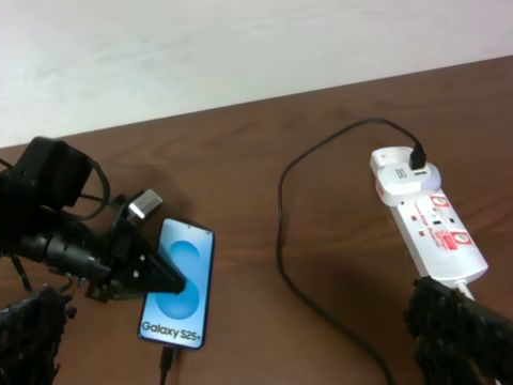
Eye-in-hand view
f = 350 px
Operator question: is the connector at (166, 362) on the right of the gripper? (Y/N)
N
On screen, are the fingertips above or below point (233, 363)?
The fingertips appear above point (233, 363) in the picture.
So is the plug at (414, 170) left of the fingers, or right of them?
Should be right.
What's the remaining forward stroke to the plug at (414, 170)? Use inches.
The plug at (414, 170) is 12.7 in ahead.
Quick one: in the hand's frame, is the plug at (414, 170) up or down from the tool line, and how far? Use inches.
The TCP, moving up or down in gripper coordinates to center on the plug at (414, 170), needs to go 3.2 in down.
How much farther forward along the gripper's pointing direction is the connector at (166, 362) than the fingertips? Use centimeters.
About 20.0 cm, forward only.
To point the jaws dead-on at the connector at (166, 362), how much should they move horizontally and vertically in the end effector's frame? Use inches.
The gripper should go 2.8 in left and 10.4 in down.
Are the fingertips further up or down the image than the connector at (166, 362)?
In the image, the fingertips appear further up.
